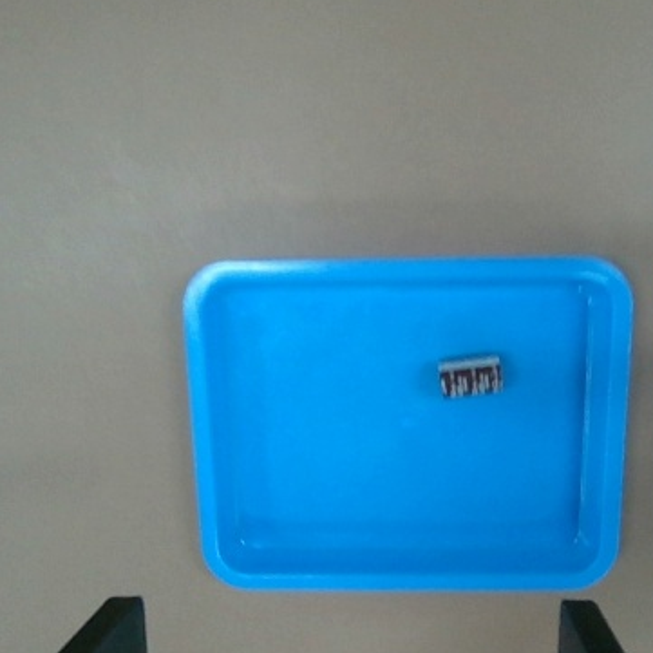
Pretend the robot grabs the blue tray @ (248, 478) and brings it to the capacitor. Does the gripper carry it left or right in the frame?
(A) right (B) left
(A)
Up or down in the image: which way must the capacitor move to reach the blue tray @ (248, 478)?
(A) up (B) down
(B)
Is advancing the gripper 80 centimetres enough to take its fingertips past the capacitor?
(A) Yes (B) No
(A)
